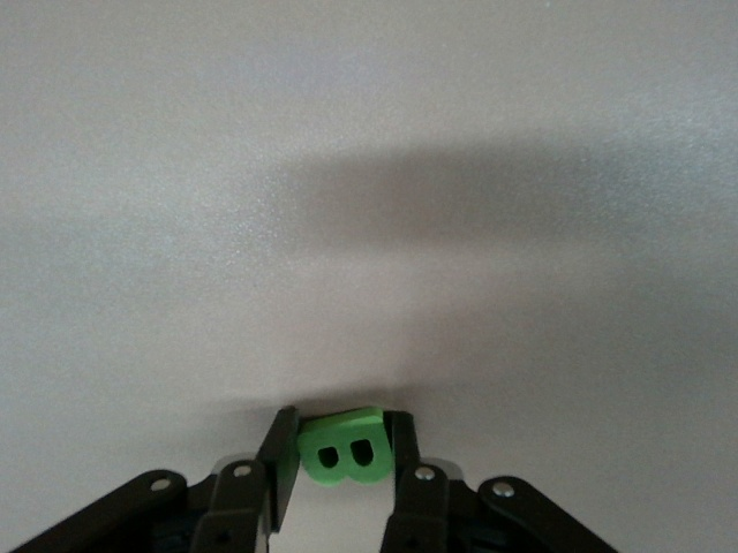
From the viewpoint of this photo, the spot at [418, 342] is 15.2 centimetres away.
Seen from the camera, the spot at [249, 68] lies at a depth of 13.9 centimetres.
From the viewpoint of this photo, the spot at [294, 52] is 13.8 centimetres away.
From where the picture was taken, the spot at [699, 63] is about 13.2 centimetres away.
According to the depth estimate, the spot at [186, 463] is 16.4 centimetres from the camera.
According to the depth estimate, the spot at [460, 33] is 13.4 centimetres from the camera.
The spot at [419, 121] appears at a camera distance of 13.9 centimetres.
